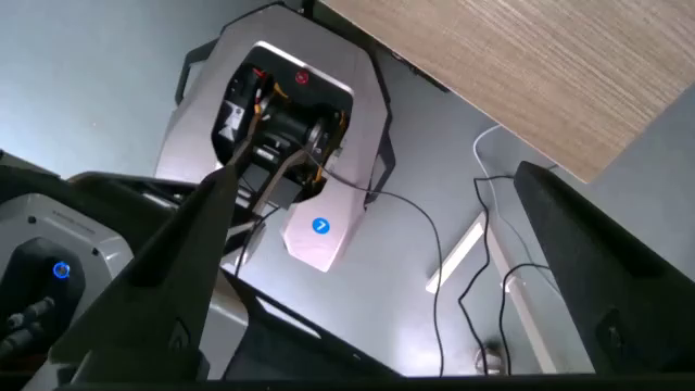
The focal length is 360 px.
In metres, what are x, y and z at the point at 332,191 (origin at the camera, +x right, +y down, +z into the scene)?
(-0.035, -0.007, 0.919)

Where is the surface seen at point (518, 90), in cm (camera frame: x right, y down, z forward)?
(14.3, -8.6, 29.2)

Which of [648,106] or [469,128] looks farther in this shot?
[469,128]

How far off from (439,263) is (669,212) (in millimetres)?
644

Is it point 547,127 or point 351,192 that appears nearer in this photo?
point 547,127

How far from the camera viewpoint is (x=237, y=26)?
835mm

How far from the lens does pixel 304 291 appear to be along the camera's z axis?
1.255 metres

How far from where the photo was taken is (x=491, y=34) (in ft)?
0.923

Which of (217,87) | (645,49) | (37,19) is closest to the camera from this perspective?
(645,49)

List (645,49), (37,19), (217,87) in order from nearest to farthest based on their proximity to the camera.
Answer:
(645,49)
(217,87)
(37,19)

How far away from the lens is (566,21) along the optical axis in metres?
0.269

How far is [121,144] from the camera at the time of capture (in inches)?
47.45

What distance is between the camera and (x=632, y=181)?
3.133 feet

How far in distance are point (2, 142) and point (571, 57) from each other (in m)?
1.717

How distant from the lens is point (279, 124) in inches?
35.42

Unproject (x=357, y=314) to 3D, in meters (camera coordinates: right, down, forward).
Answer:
(0.041, 0.427, 1.253)

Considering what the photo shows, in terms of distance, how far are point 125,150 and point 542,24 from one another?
4.299 feet

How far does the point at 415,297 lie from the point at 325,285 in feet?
1.019

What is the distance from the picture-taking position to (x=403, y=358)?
1.291m

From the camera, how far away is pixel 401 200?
1080mm

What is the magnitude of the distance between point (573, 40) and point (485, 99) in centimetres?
7.5

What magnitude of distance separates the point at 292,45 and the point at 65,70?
0.844 meters

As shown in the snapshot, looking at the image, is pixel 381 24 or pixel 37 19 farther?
pixel 37 19
